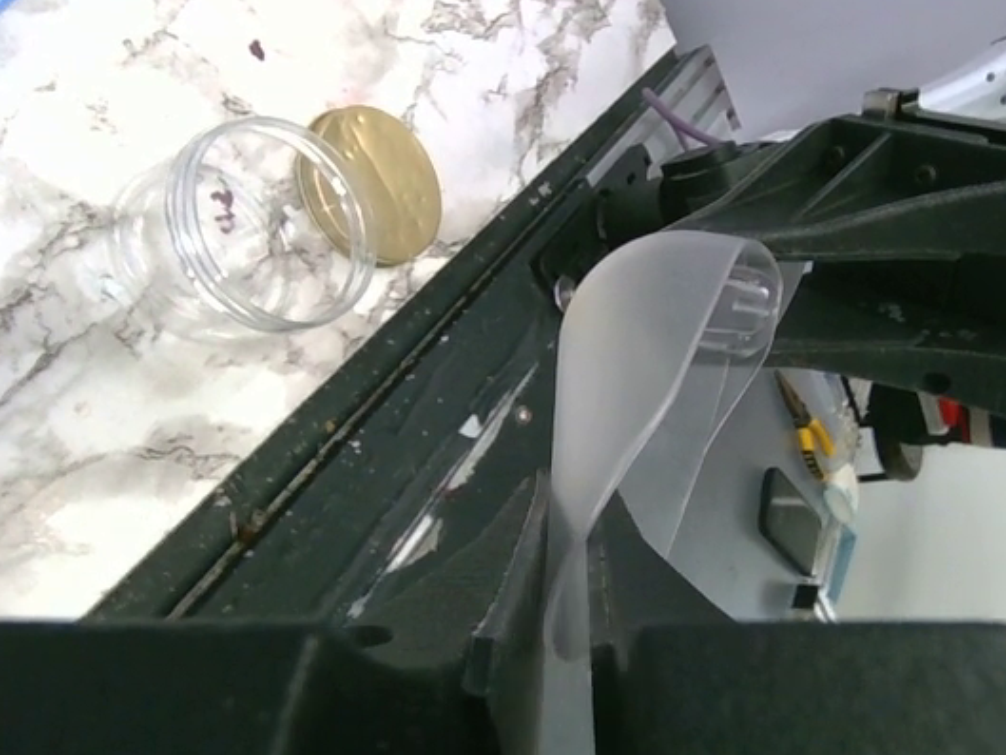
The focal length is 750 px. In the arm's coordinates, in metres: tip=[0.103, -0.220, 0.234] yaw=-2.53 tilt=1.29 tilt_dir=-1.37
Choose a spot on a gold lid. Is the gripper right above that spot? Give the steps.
Gold lid: pixel (371, 185)
Where the gripper would land: (98, 523)
Gap right in the picture ≈ 0.102 m
Gap up in the picture ≈ 0.178 m
Picture right, in the arm's axes = (cos(yaw), sin(yaw)) = (cos(-2.53), sin(-2.53)) = (-0.819, -0.574)
Picture up, in the arm's axes = (-sin(yaw), cos(yaw)) = (0.574, -0.819)
Move = gap right · picture right + gap up · picture up = 0.102 · (-0.819, -0.574) + 0.178 · (0.574, -0.819) = (0.019, -0.204) m
Target = tip + move = (0.103, -0.220) + (0.019, -0.204) = (0.122, -0.424) m
Distance to move = √(0.019² + (-0.204)²) = 0.205 m
Lined up (within 0.02 m)? 0.205 ≥ 0.02, so no
